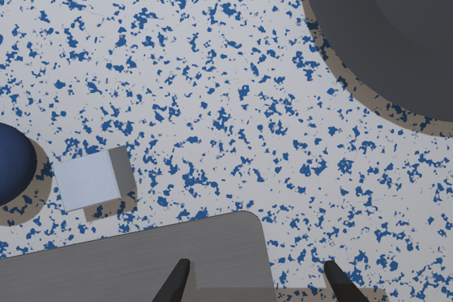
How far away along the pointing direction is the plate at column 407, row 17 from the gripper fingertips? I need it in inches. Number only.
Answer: 0.5
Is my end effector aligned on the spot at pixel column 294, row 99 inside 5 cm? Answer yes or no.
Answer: no
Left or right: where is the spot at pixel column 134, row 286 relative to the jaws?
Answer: left
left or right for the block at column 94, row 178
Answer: left
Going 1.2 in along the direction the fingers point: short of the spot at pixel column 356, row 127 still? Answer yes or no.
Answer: no
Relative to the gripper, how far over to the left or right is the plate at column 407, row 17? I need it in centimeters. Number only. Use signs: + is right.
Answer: +7.5
